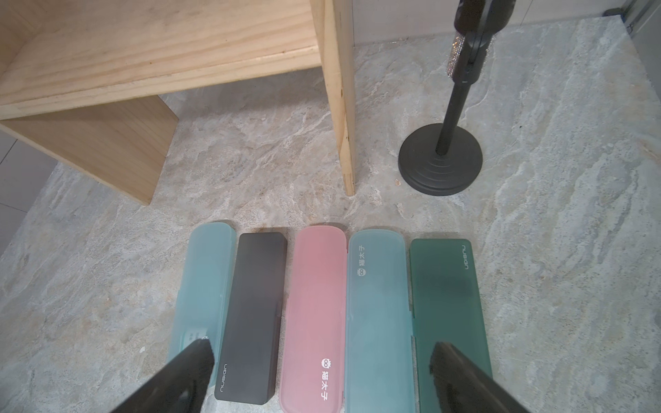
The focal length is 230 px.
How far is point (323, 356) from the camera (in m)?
0.279
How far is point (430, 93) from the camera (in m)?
0.401
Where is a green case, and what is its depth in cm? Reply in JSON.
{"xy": [448, 319], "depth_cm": 26.0}
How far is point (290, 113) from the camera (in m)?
0.454
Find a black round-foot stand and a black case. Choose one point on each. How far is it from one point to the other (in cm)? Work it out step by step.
Black round-foot stand: pixel (439, 175), depth ≈ 32.7 cm
Black case: pixel (251, 337), depth ≈ 30.0 cm
Gap in the image plane ≈ 32.6 cm
Depth gap = 32.7 - 30.0 = 2.7 cm
Total distance = √(gap in the image plane² + depth gap²) = √(32.6² + 2.7²) = 32.7 cm
